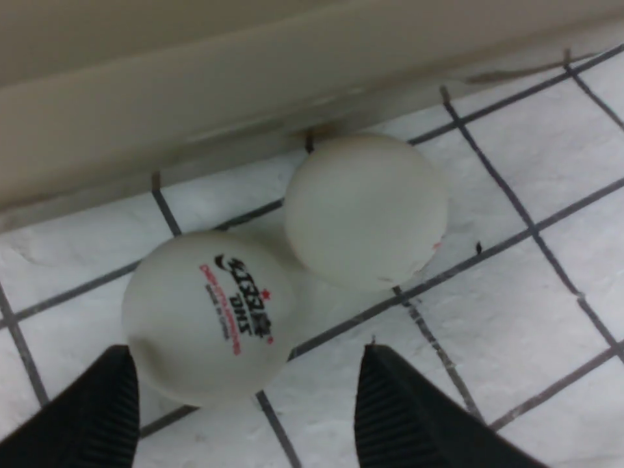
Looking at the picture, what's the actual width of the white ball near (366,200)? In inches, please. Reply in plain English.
The width across the white ball near (366,200) works out to 1.5 in.
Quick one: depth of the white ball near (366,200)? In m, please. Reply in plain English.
From the viewpoint of this photo, the white ball near (366,200) is 0.136 m away.
